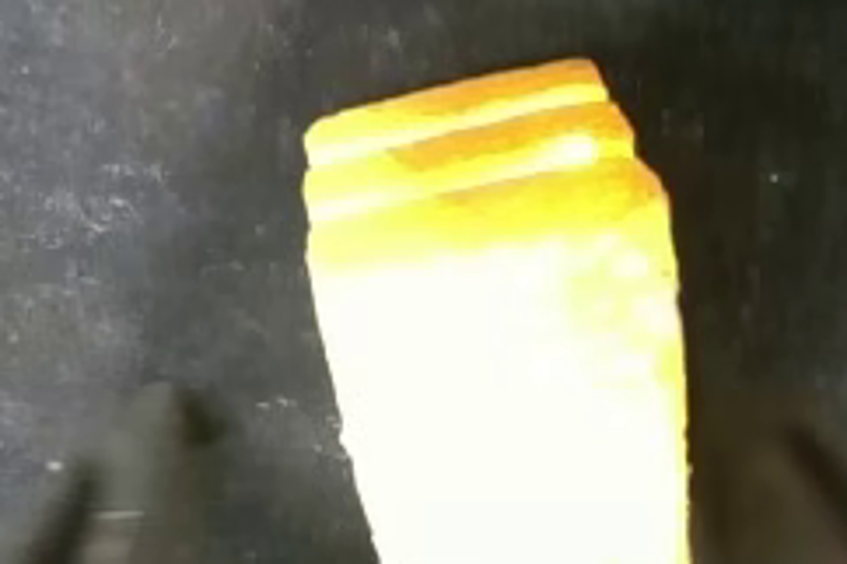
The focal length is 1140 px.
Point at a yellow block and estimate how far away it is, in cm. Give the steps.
Pixel: (488, 253)
Opposite edges: (355, 466), (684, 401)
Size in the image = √((684 - 355)² + (466 - 401)²) = 335 px
True size ≈ 2.4 cm
Distance = focal length × true size / size in the image = 1140 × 2.4 / 335 = 8.2 cm
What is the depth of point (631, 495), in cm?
8.4
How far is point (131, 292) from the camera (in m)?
0.115
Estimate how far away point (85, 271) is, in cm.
11.4
